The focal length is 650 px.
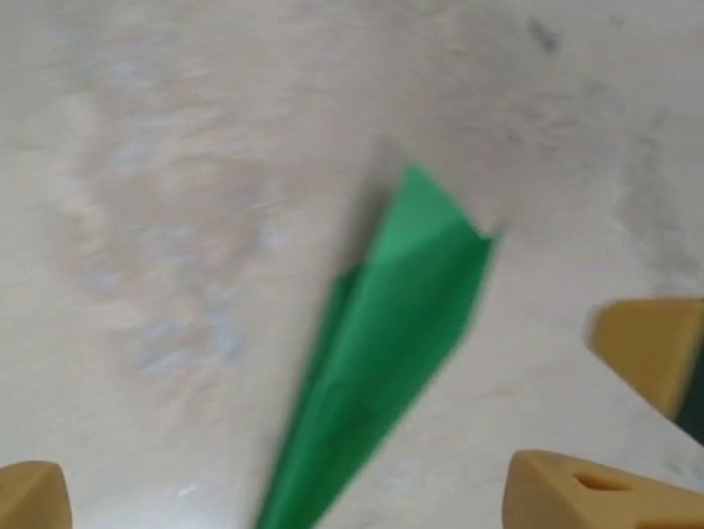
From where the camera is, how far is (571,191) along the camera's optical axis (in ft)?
1.371

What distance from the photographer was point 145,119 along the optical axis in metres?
0.212

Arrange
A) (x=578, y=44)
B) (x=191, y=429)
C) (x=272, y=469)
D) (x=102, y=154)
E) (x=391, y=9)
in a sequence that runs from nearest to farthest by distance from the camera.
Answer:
(x=102, y=154), (x=191, y=429), (x=272, y=469), (x=391, y=9), (x=578, y=44)

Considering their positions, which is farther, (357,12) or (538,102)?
(538,102)

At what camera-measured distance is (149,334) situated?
0.698 ft

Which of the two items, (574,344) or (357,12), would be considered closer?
(357,12)

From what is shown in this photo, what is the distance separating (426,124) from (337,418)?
145mm

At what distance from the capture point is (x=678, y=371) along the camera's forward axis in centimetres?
20.2

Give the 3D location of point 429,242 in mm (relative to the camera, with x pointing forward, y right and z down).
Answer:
(309, 35, -10)

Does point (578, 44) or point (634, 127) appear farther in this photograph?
point (634, 127)

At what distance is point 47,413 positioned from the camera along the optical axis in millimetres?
188

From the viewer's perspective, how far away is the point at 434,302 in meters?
0.309

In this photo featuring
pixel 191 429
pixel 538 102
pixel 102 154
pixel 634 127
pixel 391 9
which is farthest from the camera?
pixel 634 127

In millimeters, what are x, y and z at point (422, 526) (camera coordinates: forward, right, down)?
(313, 32, 122)

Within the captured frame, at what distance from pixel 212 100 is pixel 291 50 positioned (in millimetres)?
46

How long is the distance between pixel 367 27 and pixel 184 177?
0.121 metres

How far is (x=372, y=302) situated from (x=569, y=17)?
255 millimetres

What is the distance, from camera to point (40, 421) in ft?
0.612

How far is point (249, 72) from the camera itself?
0.243 meters

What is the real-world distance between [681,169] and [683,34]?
0.369 ft

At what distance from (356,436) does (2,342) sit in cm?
14.9

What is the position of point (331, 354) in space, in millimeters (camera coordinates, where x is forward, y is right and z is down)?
(268, -9, 37)

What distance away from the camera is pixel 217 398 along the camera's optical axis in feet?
0.761
